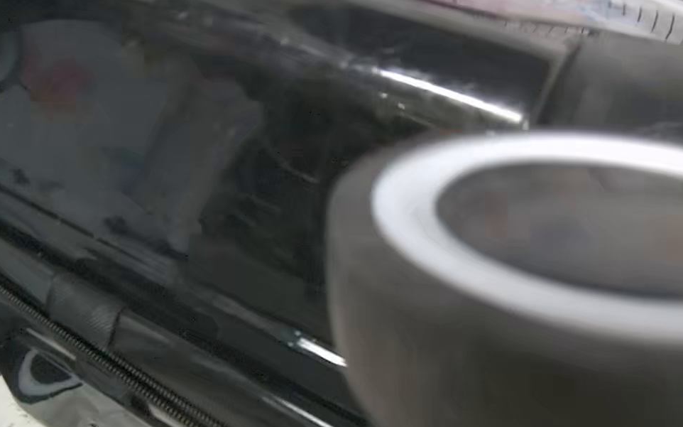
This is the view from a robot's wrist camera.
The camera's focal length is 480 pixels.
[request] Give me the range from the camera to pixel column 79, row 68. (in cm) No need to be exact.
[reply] The camera is 14 cm from pixel column 79, row 68.
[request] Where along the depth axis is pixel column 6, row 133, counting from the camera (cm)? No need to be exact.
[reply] Around 17 cm.
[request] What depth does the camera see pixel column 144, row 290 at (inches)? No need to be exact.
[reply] It's about 6 in away.
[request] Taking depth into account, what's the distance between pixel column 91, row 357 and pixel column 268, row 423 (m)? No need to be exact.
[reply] About 0.07 m apart.
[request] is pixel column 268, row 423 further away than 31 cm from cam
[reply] no
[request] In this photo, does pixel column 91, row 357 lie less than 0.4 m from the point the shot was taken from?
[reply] yes
